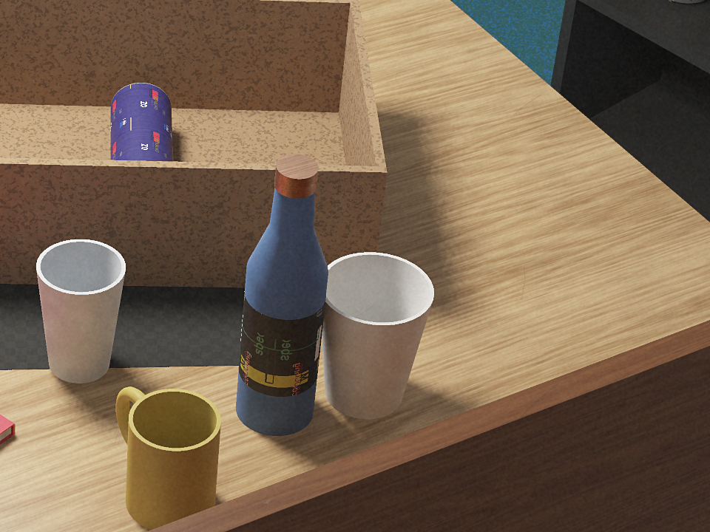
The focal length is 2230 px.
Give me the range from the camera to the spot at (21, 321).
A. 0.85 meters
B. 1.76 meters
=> B. 1.76 meters
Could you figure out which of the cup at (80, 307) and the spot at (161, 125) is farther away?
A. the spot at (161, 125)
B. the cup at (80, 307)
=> A. the spot at (161, 125)
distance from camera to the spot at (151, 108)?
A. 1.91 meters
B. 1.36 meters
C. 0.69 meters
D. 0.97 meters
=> A. 1.91 meters
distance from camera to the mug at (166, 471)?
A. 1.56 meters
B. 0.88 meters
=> A. 1.56 meters
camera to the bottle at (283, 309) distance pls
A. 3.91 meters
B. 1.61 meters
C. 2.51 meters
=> B. 1.61 meters
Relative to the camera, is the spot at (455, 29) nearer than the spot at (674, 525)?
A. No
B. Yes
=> A. No
